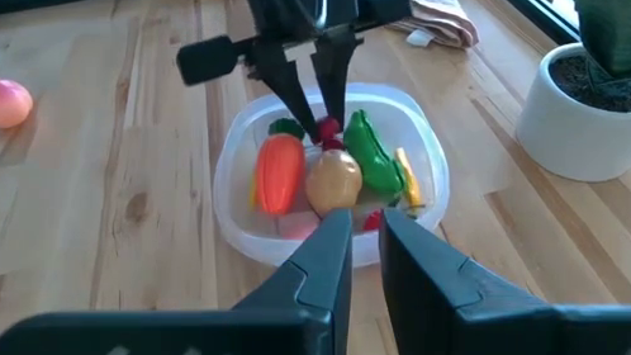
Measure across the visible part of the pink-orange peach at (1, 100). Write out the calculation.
Physical span ~ 5.3 cm
Edge pixels: (1, 79), (1, 128)
Apparent span = 128 - 79 = 49 px
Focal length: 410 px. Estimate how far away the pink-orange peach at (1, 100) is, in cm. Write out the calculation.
Distance = focal length * physical span / apparent span = 410 * 5.3 / 49 = 44.3 cm
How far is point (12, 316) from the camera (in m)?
0.306
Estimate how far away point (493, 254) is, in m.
0.318
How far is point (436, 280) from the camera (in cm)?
6.7
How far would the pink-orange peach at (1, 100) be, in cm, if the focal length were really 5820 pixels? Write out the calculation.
Distance = focal length * physical span / apparent span = 5820 * 5.3 / 49 = 629.5 cm
